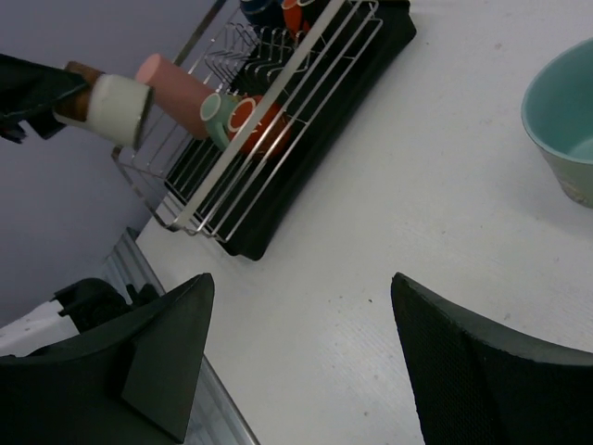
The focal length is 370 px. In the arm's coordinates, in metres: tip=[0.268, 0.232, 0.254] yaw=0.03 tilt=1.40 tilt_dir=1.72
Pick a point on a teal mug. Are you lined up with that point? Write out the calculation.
Teal mug: at (217, 107)
Spot straight below the gripper: (457, 351)
Error right in the picture ≈ -0.231 m
Error up in the picture ≈ 0.333 m
Picture right, in the arm's axes = (cos(yaw), sin(yaw)) = (cos(0.03), sin(0.03)) = (1.000, 0.030)
Picture up, in the arm's axes = (-sin(yaw), cos(yaw)) = (-0.030, 1.000)
Move = error right * picture right + error up * picture up = -0.231 * (1.000, 0.030) + 0.333 * (-0.030, 1.000) = (-0.241, 0.326) m
New position = tip + move = (0.268, 0.232) + (-0.241, 0.326) = (0.027, 0.558) m
Length of the move = sqrt((-0.241)^2 + 0.326^2) = 0.405 m
Lined up (within 0.02 m)? 0.405 >= 0.02, so no
